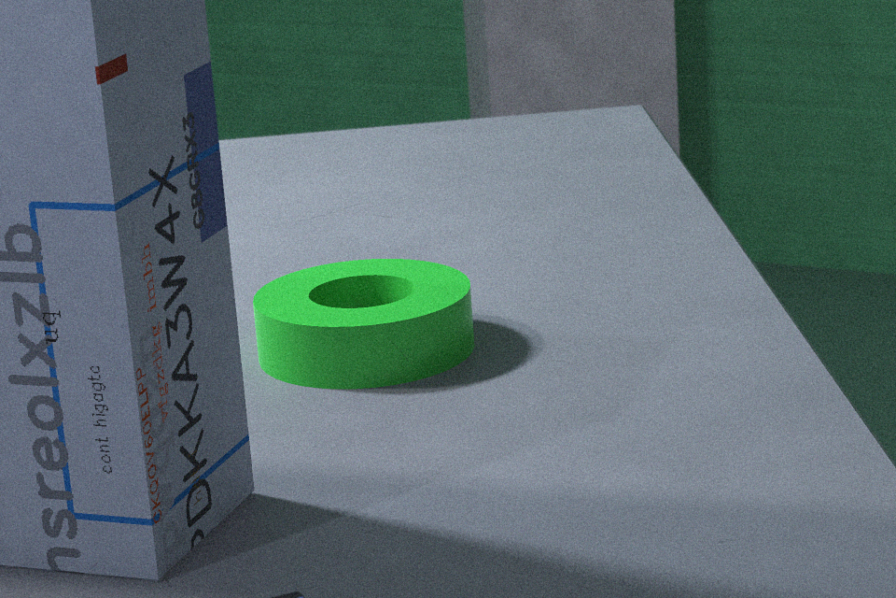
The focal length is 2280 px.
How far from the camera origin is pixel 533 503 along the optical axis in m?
0.571

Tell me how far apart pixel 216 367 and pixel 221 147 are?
0.392m

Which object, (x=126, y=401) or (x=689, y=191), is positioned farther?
(x=689, y=191)

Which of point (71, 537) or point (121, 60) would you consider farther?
point (71, 537)

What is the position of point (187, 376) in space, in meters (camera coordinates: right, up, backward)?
(-0.063, -0.019, -0.550)

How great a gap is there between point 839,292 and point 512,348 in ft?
8.299

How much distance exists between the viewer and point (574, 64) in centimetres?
305.8

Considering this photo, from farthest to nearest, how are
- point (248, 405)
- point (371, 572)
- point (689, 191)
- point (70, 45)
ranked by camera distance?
point (689, 191) > point (248, 405) > point (371, 572) > point (70, 45)

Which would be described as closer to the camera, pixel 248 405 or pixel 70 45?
pixel 70 45

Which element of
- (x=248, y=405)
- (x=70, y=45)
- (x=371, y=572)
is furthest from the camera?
(x=248, y=405)

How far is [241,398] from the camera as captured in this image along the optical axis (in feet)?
1.899

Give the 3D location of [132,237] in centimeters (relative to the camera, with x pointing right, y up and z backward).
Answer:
(-7.2, 1.4, -52.0)

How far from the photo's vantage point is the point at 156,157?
53.0cm

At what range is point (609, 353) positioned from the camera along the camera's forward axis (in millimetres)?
672

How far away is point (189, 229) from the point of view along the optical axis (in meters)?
0.547

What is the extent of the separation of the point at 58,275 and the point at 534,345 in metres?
0.199

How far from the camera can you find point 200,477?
1.833 ft

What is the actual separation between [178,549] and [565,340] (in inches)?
6.92

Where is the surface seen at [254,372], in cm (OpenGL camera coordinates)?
(-5.7, -2.2, -67.8)

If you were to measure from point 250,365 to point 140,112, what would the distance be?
174 mm

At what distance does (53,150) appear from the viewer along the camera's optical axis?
0.513 metres

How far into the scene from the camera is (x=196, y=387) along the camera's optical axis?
1.820 feet

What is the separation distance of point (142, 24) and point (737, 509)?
18.5cm
